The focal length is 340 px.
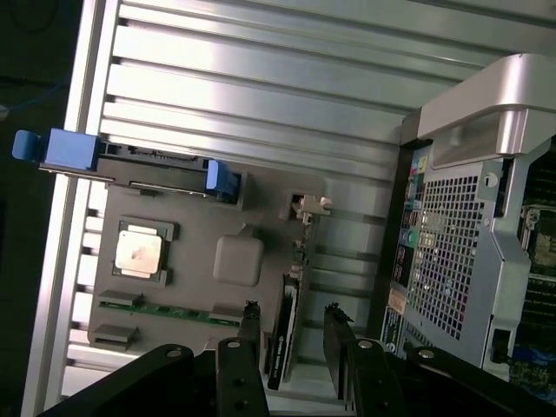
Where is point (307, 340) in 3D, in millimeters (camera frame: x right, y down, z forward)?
(32, 137, 363)

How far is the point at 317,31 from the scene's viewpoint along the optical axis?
1.170 feet

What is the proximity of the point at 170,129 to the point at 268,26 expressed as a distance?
0.484ft

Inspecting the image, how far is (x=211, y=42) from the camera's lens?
35.4cm

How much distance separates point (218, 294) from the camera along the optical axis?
0.35m

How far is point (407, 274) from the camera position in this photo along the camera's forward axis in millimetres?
312

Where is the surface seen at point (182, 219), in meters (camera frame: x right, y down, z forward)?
(-0.096, 0.007, 0.349)

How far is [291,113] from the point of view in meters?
0.36

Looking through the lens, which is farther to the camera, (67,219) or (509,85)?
(67,219)

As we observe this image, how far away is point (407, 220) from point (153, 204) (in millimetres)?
253

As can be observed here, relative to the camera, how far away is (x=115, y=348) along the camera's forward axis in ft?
1.07

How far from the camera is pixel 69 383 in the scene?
0.36m

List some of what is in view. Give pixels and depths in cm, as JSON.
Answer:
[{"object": "graphics card", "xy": [281, 340], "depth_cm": 28.0}, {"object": "bench", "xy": [261, 86], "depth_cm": 35.7}, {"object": "grey tray", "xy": [191, 235], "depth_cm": 35.0}, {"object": "open computer case", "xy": [452, 260], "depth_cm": 24.6}]

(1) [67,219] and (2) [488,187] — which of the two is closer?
(2) [488,187]

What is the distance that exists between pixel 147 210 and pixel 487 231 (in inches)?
11.68

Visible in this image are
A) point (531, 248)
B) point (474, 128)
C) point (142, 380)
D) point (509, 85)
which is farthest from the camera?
point (531, 248)

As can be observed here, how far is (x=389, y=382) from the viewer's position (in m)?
0.08

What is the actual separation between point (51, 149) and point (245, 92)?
208 mm
